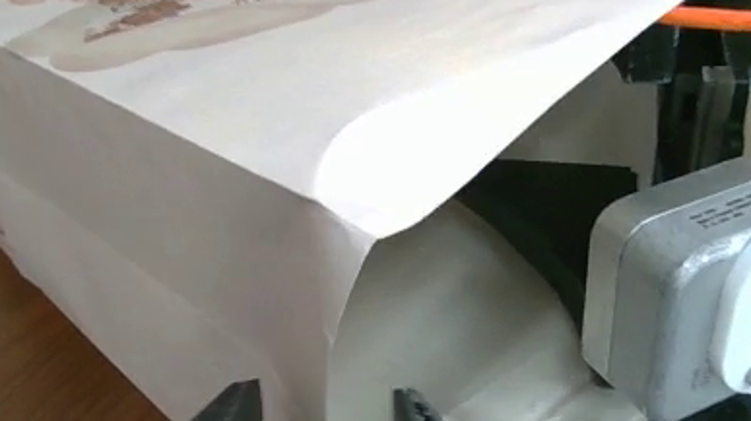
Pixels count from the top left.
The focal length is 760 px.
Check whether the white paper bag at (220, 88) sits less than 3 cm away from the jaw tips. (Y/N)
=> N
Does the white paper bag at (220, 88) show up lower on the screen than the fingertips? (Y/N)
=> N
